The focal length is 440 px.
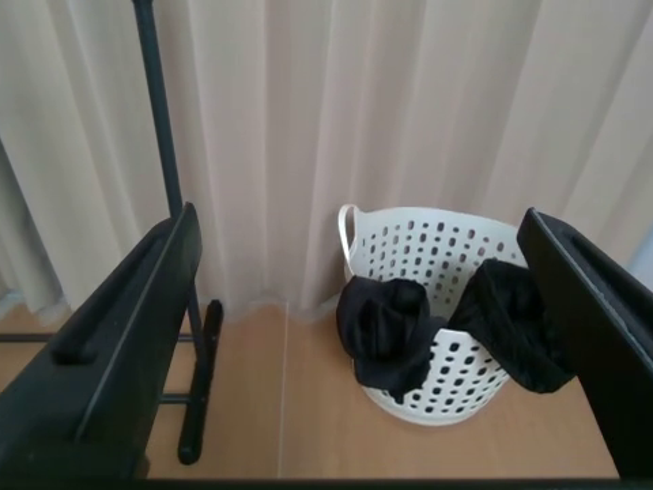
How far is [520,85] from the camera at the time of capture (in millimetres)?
779

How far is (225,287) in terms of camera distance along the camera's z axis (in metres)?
1.048

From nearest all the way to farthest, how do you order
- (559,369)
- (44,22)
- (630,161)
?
(559,369), (44,22), (630,161)

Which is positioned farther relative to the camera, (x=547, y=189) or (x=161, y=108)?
(x=547, y=189)

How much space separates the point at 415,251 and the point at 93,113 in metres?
0.711

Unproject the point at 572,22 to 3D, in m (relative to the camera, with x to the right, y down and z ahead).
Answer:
(0.400, -0.363, 0.711)

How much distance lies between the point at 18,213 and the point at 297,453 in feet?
2.425

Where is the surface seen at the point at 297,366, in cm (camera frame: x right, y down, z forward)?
(-6.6, 27.5, 99.6)

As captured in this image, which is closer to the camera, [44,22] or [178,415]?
[44,22]

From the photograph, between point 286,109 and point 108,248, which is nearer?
point 286,109

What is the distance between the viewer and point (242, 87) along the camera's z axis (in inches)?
31.67

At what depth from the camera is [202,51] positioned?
71.9 cm

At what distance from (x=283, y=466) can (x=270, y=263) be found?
0.457m

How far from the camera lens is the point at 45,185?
85.1 centimetres

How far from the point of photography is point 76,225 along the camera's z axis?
36.48 inches

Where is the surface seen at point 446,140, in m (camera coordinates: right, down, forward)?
(0.235, -0.204, 0.863)

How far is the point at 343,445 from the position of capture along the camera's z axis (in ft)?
2.799

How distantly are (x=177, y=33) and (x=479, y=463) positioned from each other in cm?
94.4

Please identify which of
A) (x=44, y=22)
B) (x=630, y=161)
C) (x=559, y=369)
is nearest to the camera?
(x=559, y=369)

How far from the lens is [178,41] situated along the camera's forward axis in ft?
2.362

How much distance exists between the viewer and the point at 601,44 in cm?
73.2

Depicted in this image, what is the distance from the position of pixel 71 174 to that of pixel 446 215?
2.566 ft

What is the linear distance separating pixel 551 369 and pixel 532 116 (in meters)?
0.476
